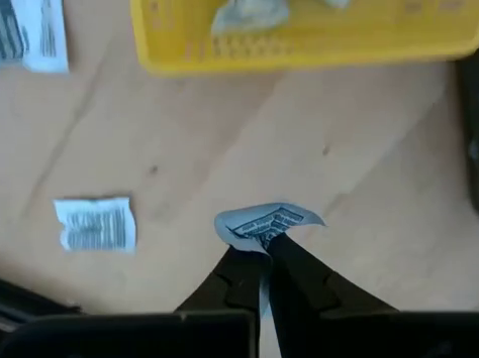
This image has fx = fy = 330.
(1) If a laser pointer's dot moved from the small white packet at pixel (10,30) to the barcode at pixel (96,228) on a screen displaying this picture, would it travel right or left?
Solution: right
(2) Which of the barcode at pixel (96,228) or the small white packet at pixel (10,30) has the larger y coordinate if y increases downward in the image?
Solution: the barcode
(3) Moving the small white packet at pixel (10,30) only sideways to close the gap with the barcode at pixel (96,228), does it go right or left?
Solution: right
